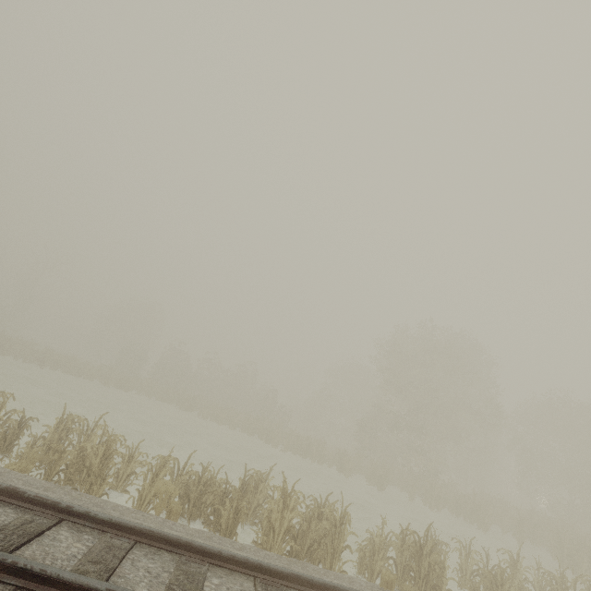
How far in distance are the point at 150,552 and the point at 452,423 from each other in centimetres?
2522

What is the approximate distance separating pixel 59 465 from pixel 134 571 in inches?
184

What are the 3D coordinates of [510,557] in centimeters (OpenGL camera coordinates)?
(673, -820, -926)

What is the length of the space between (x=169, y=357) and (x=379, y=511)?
33473 mm

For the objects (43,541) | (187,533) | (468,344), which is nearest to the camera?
(43,541)

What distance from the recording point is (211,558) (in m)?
4.81

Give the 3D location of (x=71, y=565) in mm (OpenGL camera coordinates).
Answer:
(-2926, -3529, -3861)

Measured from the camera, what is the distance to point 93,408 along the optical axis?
792 inches

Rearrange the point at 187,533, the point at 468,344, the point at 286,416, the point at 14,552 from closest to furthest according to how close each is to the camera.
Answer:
the point at 14,552 → the point at 187,533 → the point at 468,344 → the point at 286,416

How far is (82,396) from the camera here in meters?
23.2

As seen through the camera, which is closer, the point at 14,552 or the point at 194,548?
the point at 14,552

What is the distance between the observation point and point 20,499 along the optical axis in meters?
4.72

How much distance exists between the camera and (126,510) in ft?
19.6

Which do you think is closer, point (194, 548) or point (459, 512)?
point (194, 548)

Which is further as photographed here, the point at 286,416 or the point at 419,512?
the point at 286,416

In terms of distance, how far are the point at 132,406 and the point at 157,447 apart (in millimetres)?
12442

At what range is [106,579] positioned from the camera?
373cm

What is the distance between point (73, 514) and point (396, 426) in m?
22.1

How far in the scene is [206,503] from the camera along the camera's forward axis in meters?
7.80

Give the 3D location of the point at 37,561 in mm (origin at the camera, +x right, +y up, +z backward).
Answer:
(-3255, -3360, -3727)
